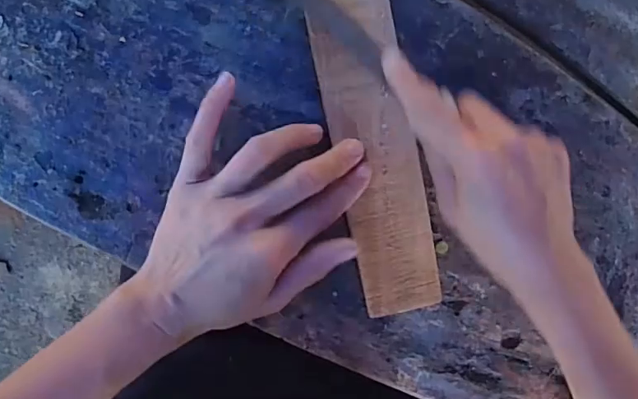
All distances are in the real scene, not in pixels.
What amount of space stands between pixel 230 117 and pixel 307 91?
5.1 cm

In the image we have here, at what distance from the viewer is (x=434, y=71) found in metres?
0.327

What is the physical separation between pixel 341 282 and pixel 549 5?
0.838 feet

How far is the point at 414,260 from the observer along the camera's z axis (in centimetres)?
32.1

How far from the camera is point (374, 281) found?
319 millimetres

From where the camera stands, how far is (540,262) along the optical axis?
266mm

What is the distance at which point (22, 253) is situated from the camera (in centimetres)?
95.3

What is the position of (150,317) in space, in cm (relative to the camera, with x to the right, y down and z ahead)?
(-9.8, 6.7, 27.6)

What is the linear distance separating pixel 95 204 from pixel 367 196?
0.176 metres

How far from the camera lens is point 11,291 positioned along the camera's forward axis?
95.3 centimetres

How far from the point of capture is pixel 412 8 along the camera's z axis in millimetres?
323

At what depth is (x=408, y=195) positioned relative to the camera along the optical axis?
0.317m

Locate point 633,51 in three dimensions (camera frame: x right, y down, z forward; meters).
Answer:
(0.253, -0.128, 0.343)

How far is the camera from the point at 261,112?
1.035 ft

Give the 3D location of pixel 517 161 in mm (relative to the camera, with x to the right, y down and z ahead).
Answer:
(108, -23, 262)
